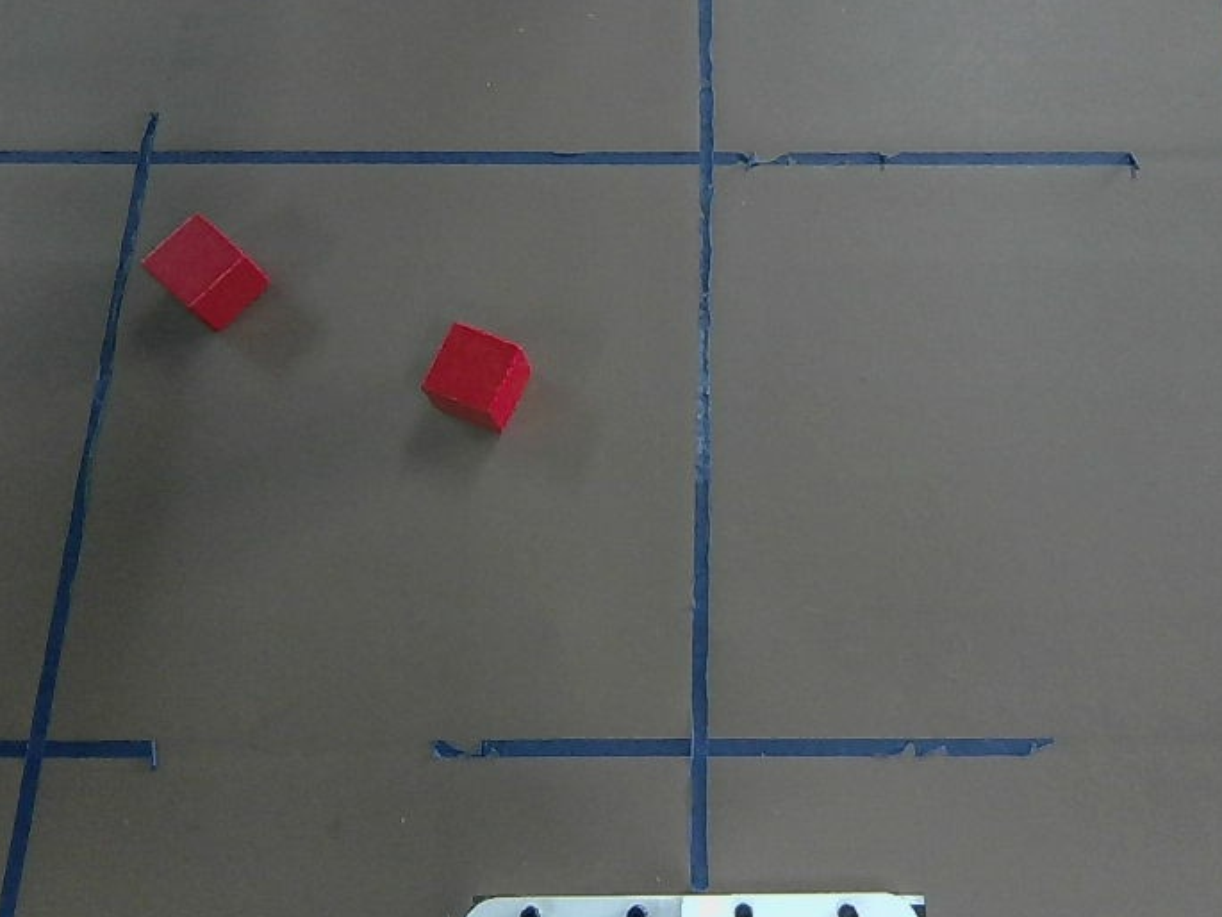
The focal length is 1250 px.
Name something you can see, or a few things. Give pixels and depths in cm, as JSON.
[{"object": "red block", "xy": [477, 375], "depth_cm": 78.8}, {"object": "red block far left side", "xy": [220, 282], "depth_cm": 80.7}]
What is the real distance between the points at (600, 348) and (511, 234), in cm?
10.8
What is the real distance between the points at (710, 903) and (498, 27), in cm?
61.6
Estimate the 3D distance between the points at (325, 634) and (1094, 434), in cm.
51.1
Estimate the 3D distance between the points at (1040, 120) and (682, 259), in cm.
28.2
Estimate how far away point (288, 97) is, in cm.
91.5
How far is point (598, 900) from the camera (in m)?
0.719
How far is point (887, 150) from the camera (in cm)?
90.4
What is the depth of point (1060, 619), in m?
0.788
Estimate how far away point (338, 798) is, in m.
0.744
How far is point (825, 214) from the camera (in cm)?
88.8
